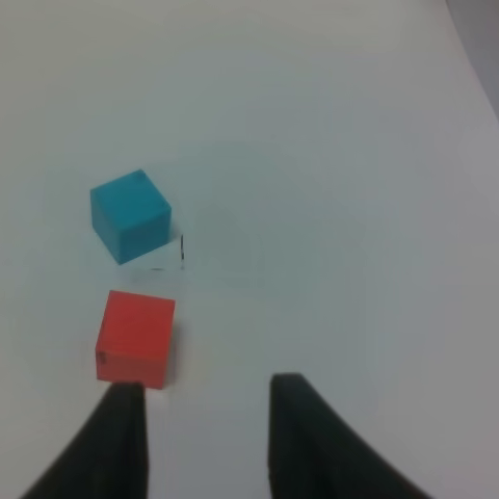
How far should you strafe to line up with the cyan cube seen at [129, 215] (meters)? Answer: Left by 0.028 metres
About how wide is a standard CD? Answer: About 12 centimeters
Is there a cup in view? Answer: No, there is no cup in view.
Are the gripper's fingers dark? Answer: Yes, they are dark.
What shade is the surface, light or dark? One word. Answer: Light
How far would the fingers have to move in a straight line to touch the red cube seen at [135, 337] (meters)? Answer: About 0.244 metres
